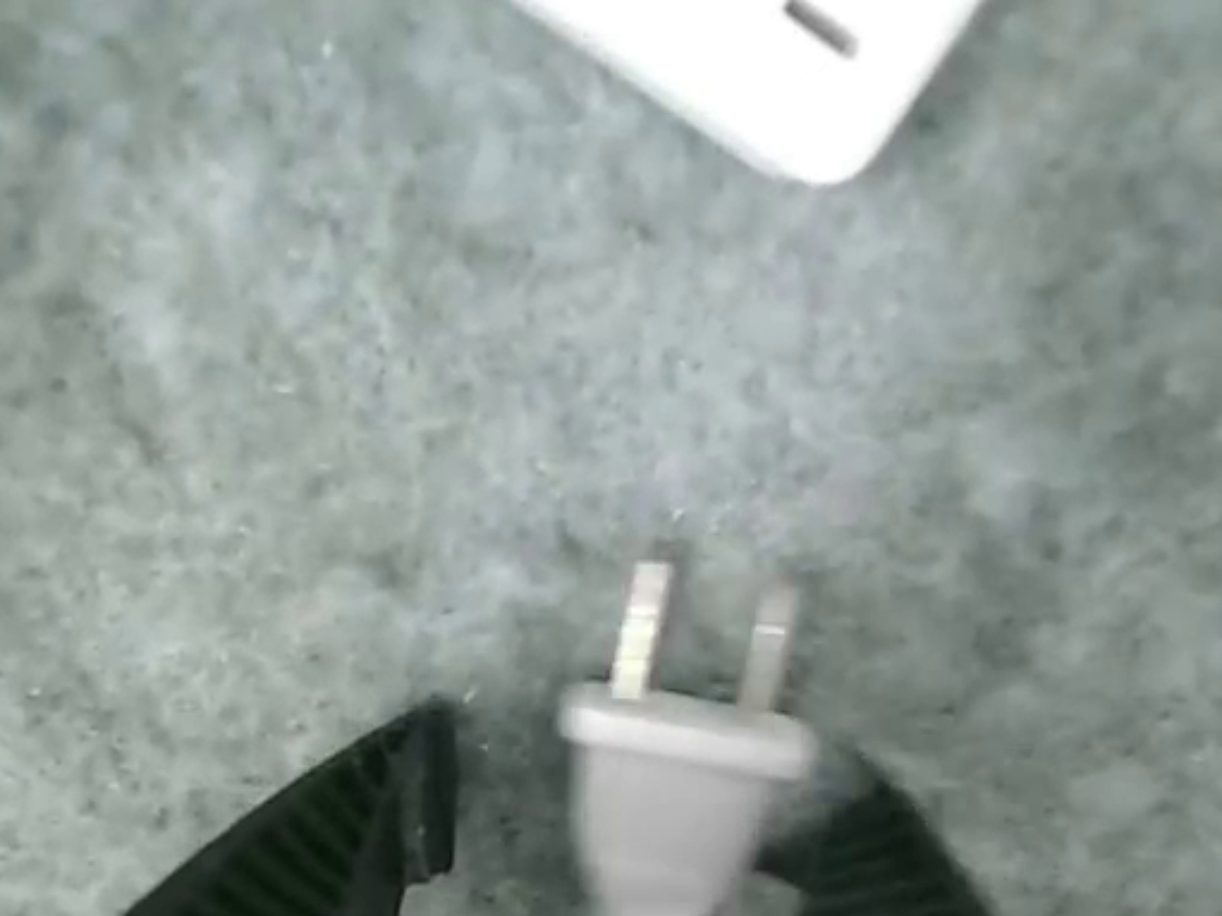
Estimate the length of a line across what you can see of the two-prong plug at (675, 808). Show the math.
Real size ~ 2.6 cm
Edge pixels: (572, 818), (796, 797)
Size in the image = sqrt((796 - 572)**2 + (818 - 797)**2) = 225 px
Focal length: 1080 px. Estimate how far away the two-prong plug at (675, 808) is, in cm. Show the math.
Distance = focal length * real size / size in the image = 1080 * 2.6 / 225 = 12.5 cm
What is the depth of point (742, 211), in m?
0.099
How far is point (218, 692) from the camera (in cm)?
11.5
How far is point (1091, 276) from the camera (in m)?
0.102
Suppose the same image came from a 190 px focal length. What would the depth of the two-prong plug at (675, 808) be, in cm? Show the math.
Distance = focal length * real size / size in the image = 190 * 2.6 / 225 = 2.2 cm
